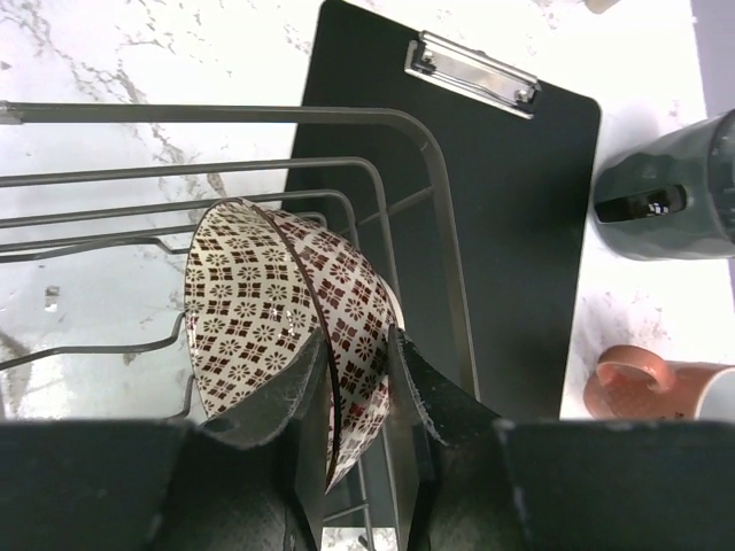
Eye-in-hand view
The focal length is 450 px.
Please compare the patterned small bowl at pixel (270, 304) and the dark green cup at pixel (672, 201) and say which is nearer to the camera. the patterned small bowl
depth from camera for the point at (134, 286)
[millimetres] 230 millimetres
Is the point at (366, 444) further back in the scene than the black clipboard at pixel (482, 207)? no
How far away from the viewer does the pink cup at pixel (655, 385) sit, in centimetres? 26.2 centimetres
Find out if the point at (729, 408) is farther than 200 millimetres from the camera yes
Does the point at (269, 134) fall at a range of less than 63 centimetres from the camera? yes
